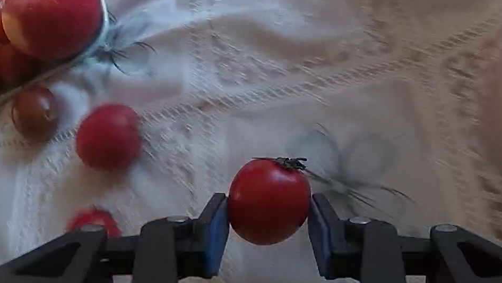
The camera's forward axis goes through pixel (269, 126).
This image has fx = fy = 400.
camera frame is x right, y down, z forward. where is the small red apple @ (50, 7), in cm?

[-13.9, -6.2, 21.5]

